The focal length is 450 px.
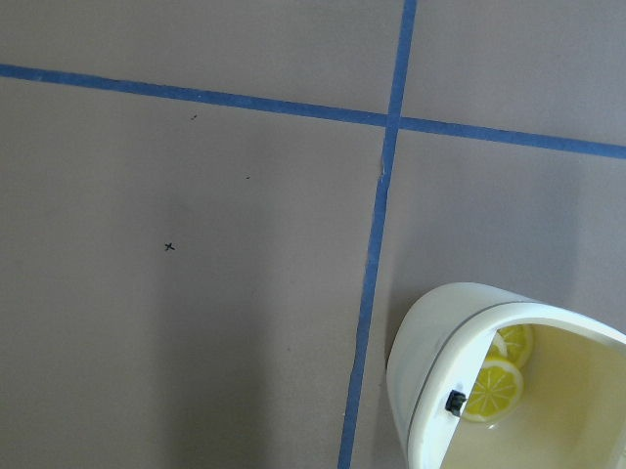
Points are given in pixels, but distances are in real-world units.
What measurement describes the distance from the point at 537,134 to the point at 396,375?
0.732 ft

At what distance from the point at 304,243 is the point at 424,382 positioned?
16.0cm

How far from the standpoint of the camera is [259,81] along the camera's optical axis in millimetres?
365

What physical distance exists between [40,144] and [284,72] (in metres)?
0.21

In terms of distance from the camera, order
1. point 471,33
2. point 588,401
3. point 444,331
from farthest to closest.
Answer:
point 471,33, point 588,401, point 444,331

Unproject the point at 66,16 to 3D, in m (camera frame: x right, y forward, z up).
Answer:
(-0.201, 0.364, 0.176)

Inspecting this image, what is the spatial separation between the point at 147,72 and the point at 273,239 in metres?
0.17

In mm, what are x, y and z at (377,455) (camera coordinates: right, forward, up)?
(52, 377, -186)

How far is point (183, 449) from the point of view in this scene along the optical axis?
1.239 feet

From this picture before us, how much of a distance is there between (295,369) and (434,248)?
15.2cm

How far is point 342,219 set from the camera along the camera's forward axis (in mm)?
369

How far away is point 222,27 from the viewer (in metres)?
0.36

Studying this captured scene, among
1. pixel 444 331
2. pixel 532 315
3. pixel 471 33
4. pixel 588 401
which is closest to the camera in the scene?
pixel 532 315

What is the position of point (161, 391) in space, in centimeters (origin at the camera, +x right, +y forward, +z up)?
(-12.7, 37.6, -13.2)

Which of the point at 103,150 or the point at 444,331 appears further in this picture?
the point at 103,150

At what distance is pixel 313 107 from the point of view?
36.6 centimetres

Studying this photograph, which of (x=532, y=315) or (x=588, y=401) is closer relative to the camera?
(x=532, y=315)

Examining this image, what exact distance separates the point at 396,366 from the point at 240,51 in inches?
10.88

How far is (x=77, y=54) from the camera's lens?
14.38 inches

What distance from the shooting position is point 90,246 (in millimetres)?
371

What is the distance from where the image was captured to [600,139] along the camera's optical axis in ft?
1.20

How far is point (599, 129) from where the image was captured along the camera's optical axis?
36.6cm

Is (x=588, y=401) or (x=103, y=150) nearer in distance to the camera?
(x=588, y=401)
